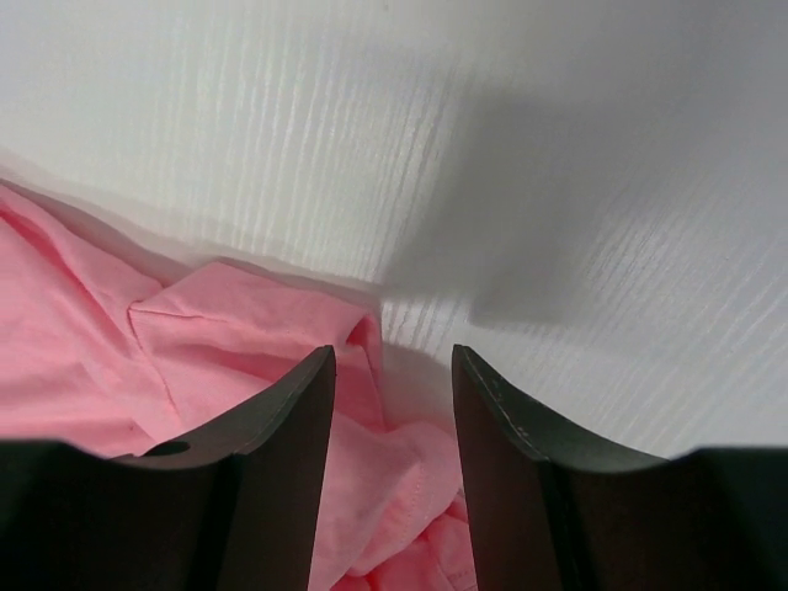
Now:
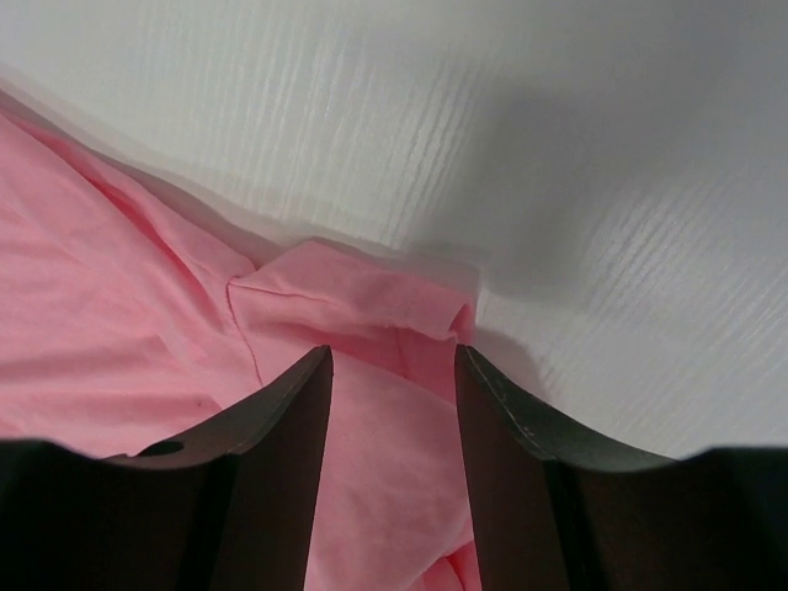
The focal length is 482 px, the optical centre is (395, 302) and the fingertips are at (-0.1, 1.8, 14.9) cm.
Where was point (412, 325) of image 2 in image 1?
[314, 344]
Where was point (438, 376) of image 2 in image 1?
[344, 395]
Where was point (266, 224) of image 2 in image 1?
[174, 247]
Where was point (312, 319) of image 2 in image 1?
[217, 340]
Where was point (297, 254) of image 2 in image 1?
[200, 276]
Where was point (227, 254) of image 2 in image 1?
[134, 278]
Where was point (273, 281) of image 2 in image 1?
[173, 304]
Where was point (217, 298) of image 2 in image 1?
[119, 323]
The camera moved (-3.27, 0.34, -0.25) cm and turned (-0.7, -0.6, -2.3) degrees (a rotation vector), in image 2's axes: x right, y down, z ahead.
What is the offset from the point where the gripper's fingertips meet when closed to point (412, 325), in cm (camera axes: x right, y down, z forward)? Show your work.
In image 1: (314, 344)
Lens distortion: small
With the camera's turn undone = (314, 344) rotated by (0.7, 0.6, 2.3) degrees = (318, 335)
Parallax in x = 318 - 412 = -94 px
Pixels from centre = 318 - 395 = -77 px
Depth = (focal length · move right - pixels from centre · move ahead) / parallax = (482 · (-3.27) - (-77) · (-0.25)) / (-94) = (-1576.14 - 19.25) / (-94) = -1595.39 / (-94) = 17.0 cm
Right of the camera = (x - centre x) · depth / focal length = (412 - 395) · 17.0 / 482 = 0.6 cm
Down from the camera = (y - centre y) · depth / focal length = (325 - 302) · 17.0 / 482 = 0.8 cm
From the fingertips = (right, down, depth) - fingertips = (0.6, 0.8, 17.0) - (-0.1, 1.8, 14.9) = (0.7, -1.0, 2.1) cm
Between the fingers? no
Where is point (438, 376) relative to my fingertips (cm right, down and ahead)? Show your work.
In image 1: (344, 395)
Lens distortion: small
With the camera's turn undone = (344, 395) rotated by (0.7, 0.6, 2.3) degrees = (346, 387)
Parallax in x = 346 - 438 = -92 px
Pixels from centre = 346 - 395 = -49 px
Depth = (focal length · move right - pixels from centre · move ahead) / parallax = (482 · (-3.27) - (-49) · (-0.25)) / (-92) = (-1576.14 - 12.25) / (-92) = -1588.39 / (-92) = 17.3 cm
Right of the camera = (x - centre x) · depth / focal length = (438 - 395) · 17.3 / 482 = 1.5 cm
Down from the camera = (y - centre y) · depth / focal length = (376 - 302) · 17.3 / 482 = 2.7 cm
From the fingertips = (right, down, depth) - fingertips = (1.5, 2.7, 17.3) - (-0.1, 1.8, 14.9) = (1.6, 0.9, 2.4) cm
Between the fingers? no
